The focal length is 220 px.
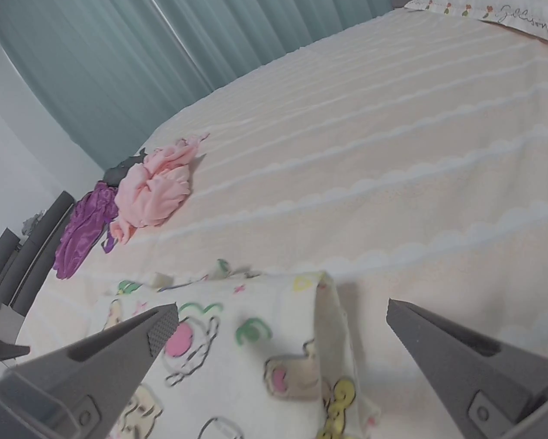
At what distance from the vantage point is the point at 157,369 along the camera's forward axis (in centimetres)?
13.5

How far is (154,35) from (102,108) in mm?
882

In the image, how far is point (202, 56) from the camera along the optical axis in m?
1.218

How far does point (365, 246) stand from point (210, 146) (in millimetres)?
449

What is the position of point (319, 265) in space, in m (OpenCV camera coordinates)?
(0.038, 0.038, 0.183)

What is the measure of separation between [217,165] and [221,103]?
21.12 inches

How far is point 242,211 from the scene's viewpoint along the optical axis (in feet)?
0.913

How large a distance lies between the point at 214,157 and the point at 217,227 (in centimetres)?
21.3

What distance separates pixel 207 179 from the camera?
15.37 inches

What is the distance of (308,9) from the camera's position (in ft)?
3.154

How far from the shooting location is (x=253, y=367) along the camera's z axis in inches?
4.24

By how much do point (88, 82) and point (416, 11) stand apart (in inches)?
90.82

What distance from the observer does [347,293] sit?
6.19 inches

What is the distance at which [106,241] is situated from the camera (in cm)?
45.5

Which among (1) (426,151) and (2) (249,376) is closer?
(2) (249,376)

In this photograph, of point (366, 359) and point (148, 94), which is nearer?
point (366, 359)

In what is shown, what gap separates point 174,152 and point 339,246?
1.280 feet

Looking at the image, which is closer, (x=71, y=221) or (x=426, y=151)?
(x=426, y=151)

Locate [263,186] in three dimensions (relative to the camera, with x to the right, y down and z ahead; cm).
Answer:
(-1.4, -4.2, 29.0)

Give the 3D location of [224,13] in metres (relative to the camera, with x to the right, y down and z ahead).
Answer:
(-0.306, -1.226, 1.001)

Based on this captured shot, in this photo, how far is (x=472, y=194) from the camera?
144 millimetres

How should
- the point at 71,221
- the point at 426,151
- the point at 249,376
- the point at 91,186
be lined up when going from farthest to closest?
the point at 91,186 → the point at 71,221 → the point at 426,151 → the point at 249,376

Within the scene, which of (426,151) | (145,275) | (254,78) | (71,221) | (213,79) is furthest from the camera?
(213,79)
